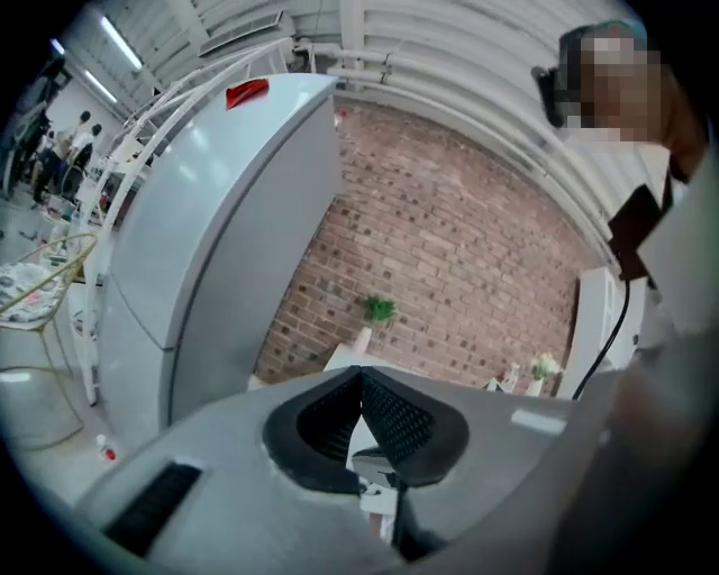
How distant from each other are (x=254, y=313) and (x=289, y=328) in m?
0.269

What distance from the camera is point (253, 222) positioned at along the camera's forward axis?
0.380 metres

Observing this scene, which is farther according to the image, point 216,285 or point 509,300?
point 509,300

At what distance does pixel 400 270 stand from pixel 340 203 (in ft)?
1.624

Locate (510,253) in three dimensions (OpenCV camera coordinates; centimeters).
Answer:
(99.0, -19.5, 88.0)

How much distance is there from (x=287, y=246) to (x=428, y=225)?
747mm

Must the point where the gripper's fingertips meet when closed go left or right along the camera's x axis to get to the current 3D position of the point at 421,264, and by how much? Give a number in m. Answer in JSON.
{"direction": "right", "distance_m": 0.322}

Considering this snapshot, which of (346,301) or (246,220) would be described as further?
(346,301)

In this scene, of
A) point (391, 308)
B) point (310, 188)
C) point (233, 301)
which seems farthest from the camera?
point (391, 308)

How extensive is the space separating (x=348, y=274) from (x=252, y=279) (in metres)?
0.465

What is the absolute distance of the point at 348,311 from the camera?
0.820 metres

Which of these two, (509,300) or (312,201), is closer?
(312,201)

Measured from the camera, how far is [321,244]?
862 millimetres

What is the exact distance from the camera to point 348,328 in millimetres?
809

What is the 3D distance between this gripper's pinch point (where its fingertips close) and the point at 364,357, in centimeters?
66.3

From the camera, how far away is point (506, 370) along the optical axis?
0.783 metres

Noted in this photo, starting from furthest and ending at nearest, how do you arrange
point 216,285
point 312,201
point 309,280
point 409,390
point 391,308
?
point 309,280, point 391,308, point 312,201, point 216,285, point 409,390

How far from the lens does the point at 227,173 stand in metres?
0.259

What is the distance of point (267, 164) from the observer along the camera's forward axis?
0.325m

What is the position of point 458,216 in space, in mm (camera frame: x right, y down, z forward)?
(605, -407, 900)

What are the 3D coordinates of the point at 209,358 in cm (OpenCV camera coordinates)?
(-44.1, 22.4, 37.5)

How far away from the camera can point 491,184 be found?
0.944 meters

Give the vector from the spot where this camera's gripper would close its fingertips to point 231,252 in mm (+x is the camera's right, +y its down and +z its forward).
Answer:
(-316, -128, 239)

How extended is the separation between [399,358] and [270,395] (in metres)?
0.831

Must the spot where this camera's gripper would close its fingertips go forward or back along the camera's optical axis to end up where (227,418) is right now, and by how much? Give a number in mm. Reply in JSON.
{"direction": "back", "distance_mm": 65}

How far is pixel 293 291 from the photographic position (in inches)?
32.55

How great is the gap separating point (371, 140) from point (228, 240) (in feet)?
3.804
